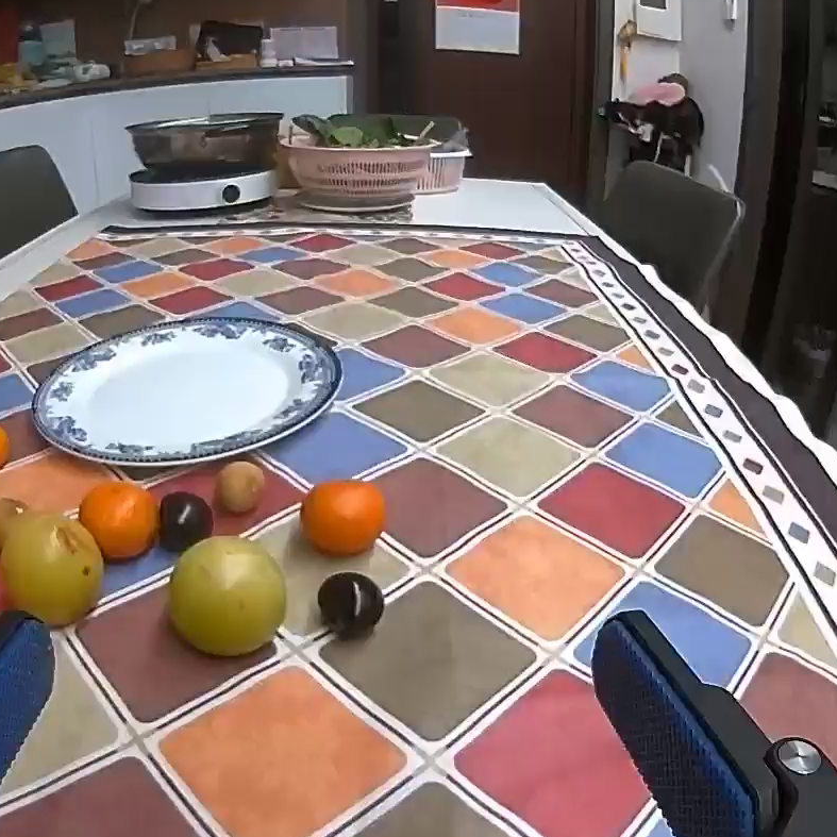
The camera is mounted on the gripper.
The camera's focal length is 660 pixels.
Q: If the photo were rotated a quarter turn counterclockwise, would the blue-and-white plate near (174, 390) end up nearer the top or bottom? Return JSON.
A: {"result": "bottom"}
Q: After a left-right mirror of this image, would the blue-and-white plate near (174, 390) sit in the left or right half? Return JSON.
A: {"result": "right"}
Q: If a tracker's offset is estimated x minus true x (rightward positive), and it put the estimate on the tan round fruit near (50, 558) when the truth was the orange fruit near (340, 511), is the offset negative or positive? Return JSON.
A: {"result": "negative"}
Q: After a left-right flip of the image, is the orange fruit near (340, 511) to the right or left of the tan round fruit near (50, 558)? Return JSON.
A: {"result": "left"}
